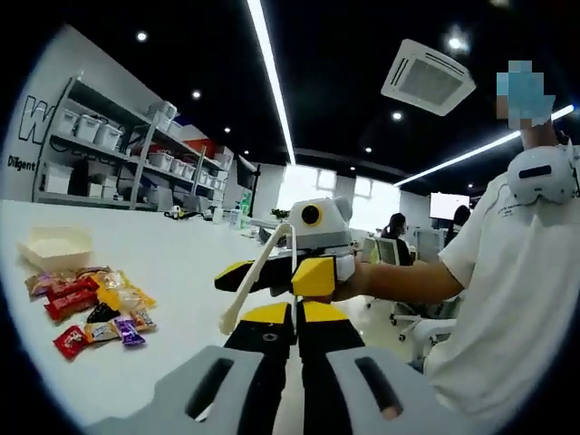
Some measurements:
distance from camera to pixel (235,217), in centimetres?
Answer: Its depth is about 133.0 centimetres.
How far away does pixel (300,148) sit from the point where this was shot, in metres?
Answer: The camera is 4.889 metres from pixel (300,148).
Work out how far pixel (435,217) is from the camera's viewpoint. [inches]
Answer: The depth is 86.2 inches.
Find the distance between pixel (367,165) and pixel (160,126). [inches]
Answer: Straight line: 185.4 inches.
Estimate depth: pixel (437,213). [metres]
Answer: About 2.171 metres.
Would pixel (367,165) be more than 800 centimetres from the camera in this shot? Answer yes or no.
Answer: No
